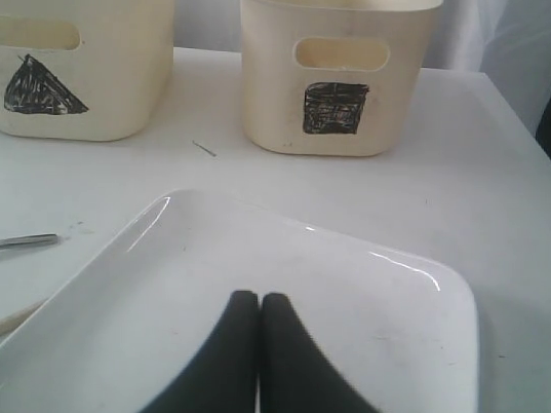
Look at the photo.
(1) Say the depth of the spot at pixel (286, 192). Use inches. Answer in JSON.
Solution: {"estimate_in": 18.2}
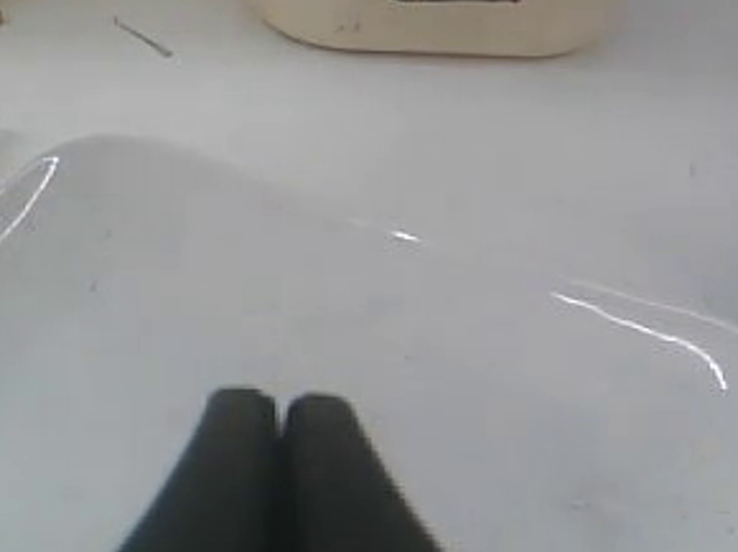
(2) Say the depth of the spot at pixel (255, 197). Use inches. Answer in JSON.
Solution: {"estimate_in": 16.2}
